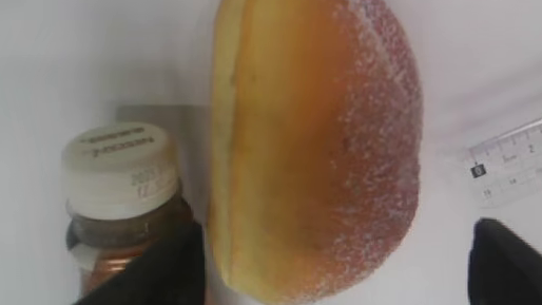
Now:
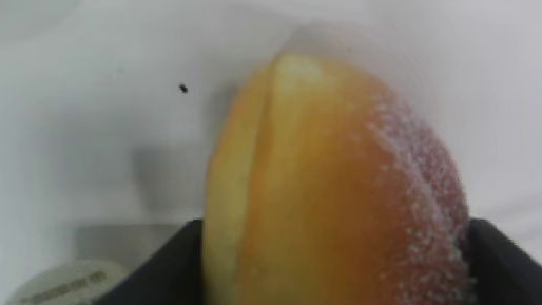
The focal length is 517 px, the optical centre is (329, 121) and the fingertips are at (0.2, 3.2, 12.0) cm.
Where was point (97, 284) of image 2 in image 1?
[138, 133]
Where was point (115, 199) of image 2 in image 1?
[149, 81]
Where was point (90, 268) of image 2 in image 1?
[131, 126]
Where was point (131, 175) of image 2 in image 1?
[161, 59]
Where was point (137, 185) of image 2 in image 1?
[165, 66]
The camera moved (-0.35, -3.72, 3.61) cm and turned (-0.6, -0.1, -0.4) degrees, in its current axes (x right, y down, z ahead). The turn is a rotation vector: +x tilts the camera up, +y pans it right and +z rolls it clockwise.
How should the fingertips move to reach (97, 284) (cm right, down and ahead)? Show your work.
Match in image 1: (138, 133)
Lens distortion: small
Without the rotation = (138, 133) rotated by (0.6, 0.1, 0.4) degrees = (139, 126)
Shift in y = 126 − 284 = -158 px
Pixels from centre = 126 − 121 = 5 px
Depth = (focal length × move down − pixels from centre × move ahead) ÷ shift = (517 × (-3.72) − 5 × 3.61) ÷ (-158) = (-1923.24 − 18.05) ÷ (-158) = -1941.29 ÷ (-158) = 12.3 cm
Right of the camera = (x − centre x) × depth ÷ focal length = (97 − 329) × 12.3 ÷ 517 = -5.5 cm
Down from the camera = (y − centre y) × depth ÷ focal length = (284 − 121) × 12.3 ÷ 517 = 3.9 cm
Offset = (right, down, depth) − fingertips = (-5.5, 3.9, 12.3) − (0.2, 3.2, 12.0) = (-5.7, 0.7, 0.3) cm
Between the fingers? no
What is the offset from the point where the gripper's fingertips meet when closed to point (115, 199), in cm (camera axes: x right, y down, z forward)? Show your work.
Match in image 1: (149, 81)
Lens distortion: small
Without the rotation = (149, 81) rotated by (0.6, 0.1, 0.4) degrees = (150, 74)
Shift in y = 74 − 199 = -125 px
Pixels from centre = 74 − 121 = -47 px
Depth = (focal length × move down − pixels from centre × move ahead) ÷ shift = (517 × (-3.72) − (-47) × 3.61) ÷ (-125) = (-1923.24 − (-169.67)) ÷ (-125) = -1753.57 ÷ (-125) = 14.0 cm
Right of the camera = (x − centre x) × depth ÷ focal length = (115 − 329) × 14.0 ÷ 517 = -5.8 cm
Down from the camera = (y − centre y) × depth ÷ focal length = (199 − 121) × 14.0 ÷ 517 = 2.1 cm
Offset = (right, down, depth) − fingertips = (-5.8, 2.1, 14.0) − (0.2, 3.2, 12.0) = (-6.0, -1.1, 2.0) cm
Between the fingers? no
